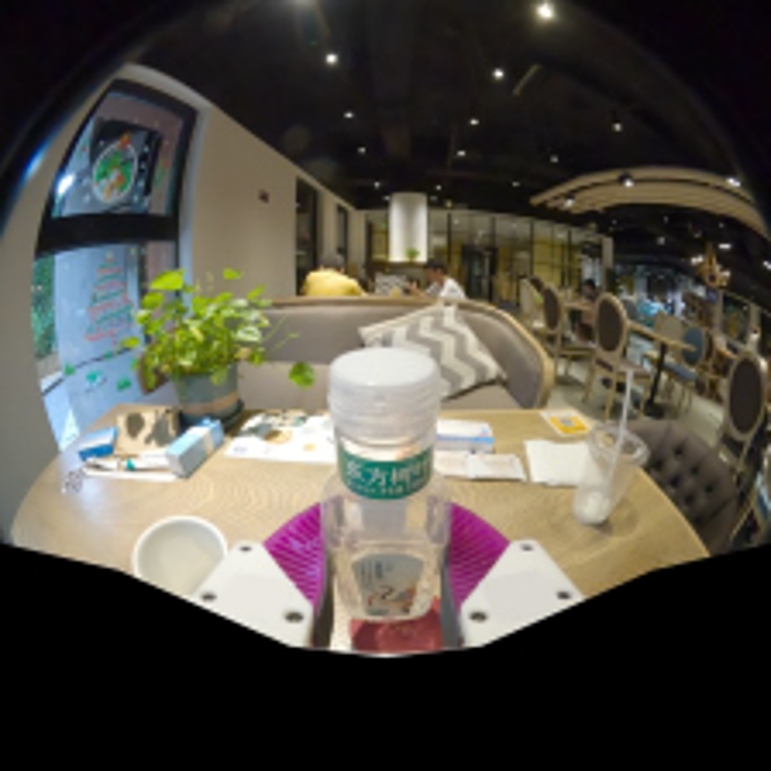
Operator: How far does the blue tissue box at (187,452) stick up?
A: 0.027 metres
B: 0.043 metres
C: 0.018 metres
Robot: B
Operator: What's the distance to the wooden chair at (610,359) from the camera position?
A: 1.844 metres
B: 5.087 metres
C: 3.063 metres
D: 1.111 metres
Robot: A
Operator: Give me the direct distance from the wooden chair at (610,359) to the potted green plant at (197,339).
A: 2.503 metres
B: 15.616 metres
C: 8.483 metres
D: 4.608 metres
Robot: A
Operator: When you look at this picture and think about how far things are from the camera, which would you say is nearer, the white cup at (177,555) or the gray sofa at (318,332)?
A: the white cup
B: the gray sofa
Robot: A
